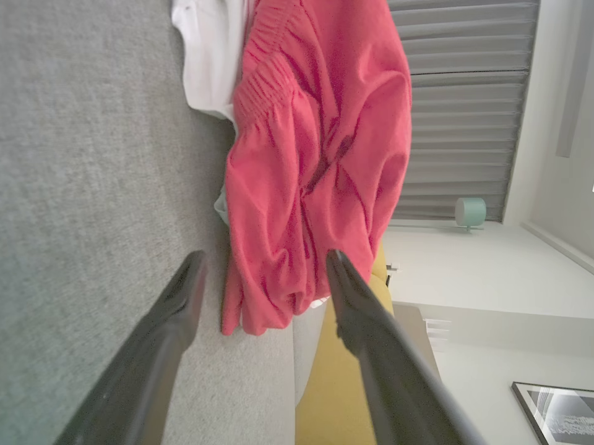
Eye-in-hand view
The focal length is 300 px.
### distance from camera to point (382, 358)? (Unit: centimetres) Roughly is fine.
7 cm

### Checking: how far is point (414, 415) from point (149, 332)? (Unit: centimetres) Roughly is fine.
6 cm

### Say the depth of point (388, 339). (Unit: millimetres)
70 mm

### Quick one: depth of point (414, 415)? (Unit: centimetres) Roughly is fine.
6 cm

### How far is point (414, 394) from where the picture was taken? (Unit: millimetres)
59 mm

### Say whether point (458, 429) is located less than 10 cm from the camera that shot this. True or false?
True

